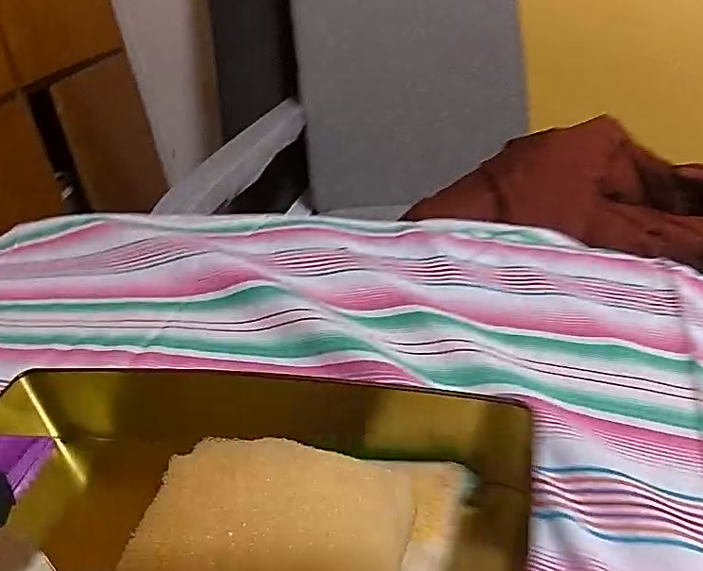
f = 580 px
<question>So which is further, the spot at pixel (582, 189) or the spot at pixel (524, 108)? Answer in JSON.</question>
<answer>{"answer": "spot at pixel (524, 108)"}</answer>
<question>For this image, is the spot at pixel (394, 16) less than 39 cm away from the camera? Answer in JSON.</question>
<answer>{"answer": false}</answer>
<question>Estimate how far from the lens the spot at pixel (702, 381) is. Report lengths in cm. Answer in JSON.</question>
<answer>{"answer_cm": 27.7}</answer>
<question>How far is it from the spot at pixel (394, 558) over to the spot at pixel (598, 547)? Report lengths in cm. Answer in JSON.</question>
<answer>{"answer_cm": 14.5}</answer>
<question>How far apart, point to point, are the spot at pixel (524, 108) and the spot at pixel (624, 382)? Report lengths in cm. Answer in JSON.</question>
<answer>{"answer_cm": 66.5}</answer>
